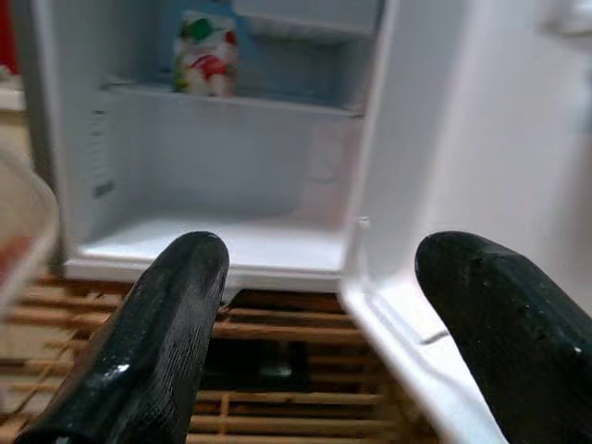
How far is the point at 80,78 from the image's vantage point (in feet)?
1.348

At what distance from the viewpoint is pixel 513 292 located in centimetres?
6.7

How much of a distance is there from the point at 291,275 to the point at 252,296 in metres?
0.055

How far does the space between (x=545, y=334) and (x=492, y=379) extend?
0.019 metres

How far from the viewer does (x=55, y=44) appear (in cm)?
36.6

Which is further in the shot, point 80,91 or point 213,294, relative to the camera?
point 80,91

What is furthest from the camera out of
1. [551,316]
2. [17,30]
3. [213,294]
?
[17,30]

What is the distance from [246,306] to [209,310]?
0.379 m

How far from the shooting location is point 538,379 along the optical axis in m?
0.063

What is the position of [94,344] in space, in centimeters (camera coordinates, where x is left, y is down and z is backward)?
(3.2, 2.0, -5.9)

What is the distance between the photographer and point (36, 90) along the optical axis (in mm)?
361

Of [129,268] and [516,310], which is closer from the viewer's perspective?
[516,310]

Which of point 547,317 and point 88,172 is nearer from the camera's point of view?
point 547,317

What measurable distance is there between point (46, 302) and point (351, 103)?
466mm

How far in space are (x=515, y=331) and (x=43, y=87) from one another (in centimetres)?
43.8

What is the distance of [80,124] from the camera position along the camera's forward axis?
0.422m

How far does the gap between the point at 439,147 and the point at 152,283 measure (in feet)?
0.958

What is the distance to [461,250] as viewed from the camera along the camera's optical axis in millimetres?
82

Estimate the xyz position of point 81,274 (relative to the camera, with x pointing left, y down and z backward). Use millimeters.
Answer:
(248, 64, -428)

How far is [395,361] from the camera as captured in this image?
0.257 metres

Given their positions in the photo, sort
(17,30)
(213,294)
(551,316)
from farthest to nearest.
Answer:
(17,30)
(213,294)
(551,316)

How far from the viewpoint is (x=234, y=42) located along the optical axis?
0.470 metres

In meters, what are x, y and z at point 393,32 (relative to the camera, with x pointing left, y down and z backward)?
(-0.076, -0.146, -0.289)
